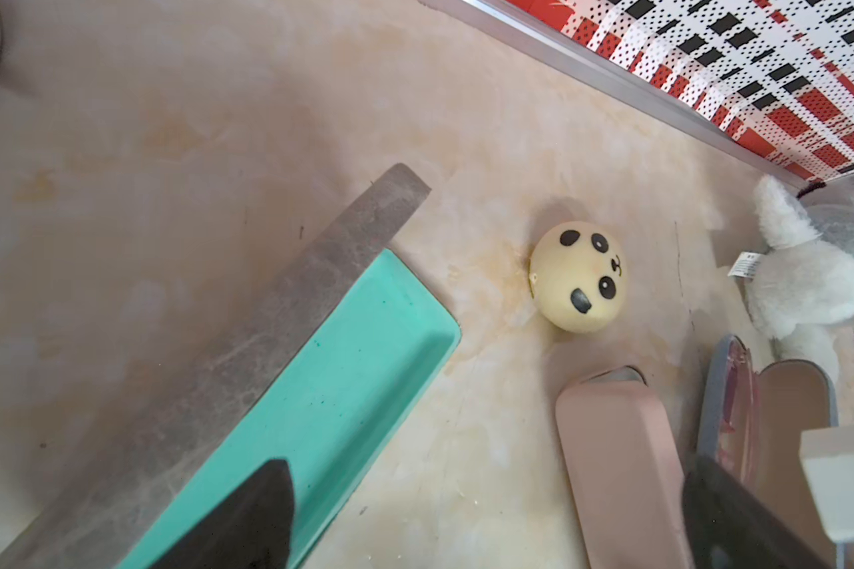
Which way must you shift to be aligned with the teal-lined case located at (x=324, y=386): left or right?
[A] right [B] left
[B] left

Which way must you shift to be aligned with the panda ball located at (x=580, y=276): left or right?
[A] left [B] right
[B] right

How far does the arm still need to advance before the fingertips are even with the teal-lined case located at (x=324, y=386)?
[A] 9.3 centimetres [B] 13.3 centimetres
[A] 9.3 centimetres

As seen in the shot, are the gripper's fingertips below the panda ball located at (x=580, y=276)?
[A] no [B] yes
[B] yes

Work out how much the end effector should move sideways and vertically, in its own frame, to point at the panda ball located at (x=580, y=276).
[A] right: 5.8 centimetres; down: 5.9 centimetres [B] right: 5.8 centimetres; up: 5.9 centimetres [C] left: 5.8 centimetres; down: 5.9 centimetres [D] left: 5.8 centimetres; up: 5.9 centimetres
[A] right: 5.8 centimetres; down: 5.9 centimetres

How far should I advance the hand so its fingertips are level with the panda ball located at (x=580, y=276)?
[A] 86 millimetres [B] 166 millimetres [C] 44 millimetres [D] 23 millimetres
[B] 166 millimetres

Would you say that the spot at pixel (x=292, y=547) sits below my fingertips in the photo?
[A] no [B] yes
[B] yes

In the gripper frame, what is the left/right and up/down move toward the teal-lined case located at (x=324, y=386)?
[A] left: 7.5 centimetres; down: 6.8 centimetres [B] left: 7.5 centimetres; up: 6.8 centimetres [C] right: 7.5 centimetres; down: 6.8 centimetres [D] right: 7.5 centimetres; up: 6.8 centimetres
[A] left: 7.5 centimetres; down: 6.8 centimetres

